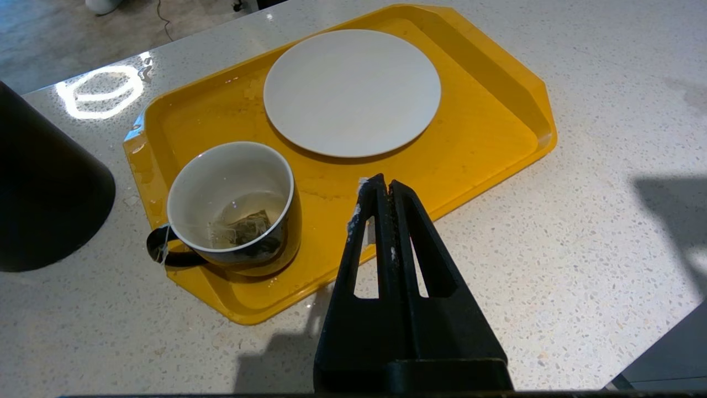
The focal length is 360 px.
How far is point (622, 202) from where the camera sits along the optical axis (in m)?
0.360

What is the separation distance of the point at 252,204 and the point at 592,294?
1.014 feet

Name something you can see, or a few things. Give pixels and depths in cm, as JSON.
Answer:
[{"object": "black kettle", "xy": [46, 188], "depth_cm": 30.0}, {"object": "yellow tray", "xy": [486, 137], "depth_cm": 40.1}, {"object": "mug", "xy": [234, 208], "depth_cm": 31.5}, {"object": "white plate", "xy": [352, 92], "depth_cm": 42.6}]

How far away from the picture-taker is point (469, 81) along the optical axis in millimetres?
445

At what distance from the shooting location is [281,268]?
327 mm

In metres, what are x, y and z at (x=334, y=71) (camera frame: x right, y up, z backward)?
(-0.025, 0.160, -0.440)

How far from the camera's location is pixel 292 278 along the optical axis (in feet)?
1.057

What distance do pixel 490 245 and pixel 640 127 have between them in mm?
243

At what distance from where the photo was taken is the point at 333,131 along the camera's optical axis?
15.53 inches

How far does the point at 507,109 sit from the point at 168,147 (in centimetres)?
38.7

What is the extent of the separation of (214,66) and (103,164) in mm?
181

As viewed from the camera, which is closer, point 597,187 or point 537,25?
point 597,187

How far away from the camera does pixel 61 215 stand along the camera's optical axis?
31.6 centimetres

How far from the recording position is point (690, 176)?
37.4cm

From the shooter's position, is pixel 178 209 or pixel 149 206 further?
pixel 149 206

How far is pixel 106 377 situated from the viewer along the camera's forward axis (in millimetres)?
284

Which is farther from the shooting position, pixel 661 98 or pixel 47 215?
pixel 661 98

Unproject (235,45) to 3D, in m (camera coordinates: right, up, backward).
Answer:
(-0.163, 0.212, -0.486)
